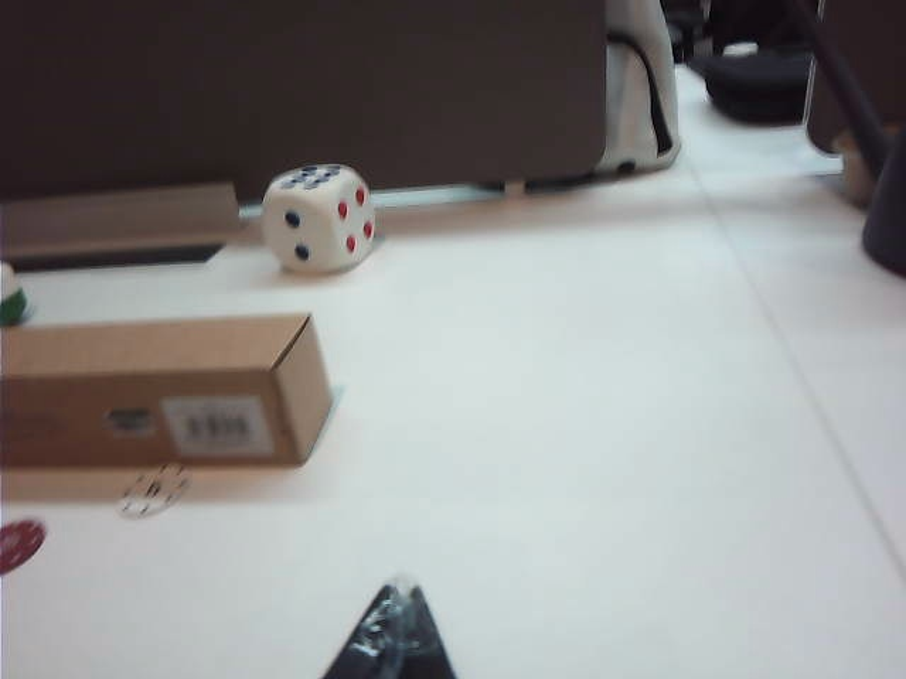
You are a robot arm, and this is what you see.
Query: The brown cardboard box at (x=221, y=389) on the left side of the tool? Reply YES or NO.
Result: YES.
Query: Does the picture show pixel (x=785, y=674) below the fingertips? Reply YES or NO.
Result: YES.
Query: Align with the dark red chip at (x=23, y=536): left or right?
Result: It's left for the dark red chip at (x=23, y=536).
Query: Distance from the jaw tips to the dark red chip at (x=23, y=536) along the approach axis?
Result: Looks like 0.176 m.
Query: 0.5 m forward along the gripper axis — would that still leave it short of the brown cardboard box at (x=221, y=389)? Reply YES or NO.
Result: NO.
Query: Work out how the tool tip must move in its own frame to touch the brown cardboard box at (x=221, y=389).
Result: Move 0.128 m left, 0.129 m down and 0.223 m forward.
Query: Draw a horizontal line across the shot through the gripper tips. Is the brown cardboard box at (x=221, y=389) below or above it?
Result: The brown cardboard box at (x=221, y=389) appears above the gripper tips in the shot.
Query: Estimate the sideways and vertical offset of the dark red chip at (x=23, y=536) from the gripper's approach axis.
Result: The in-plane displacement from the gripper axis to the dark red chip at (x=23, y=536) amounts to 0.234 m left and 0.195 m down.
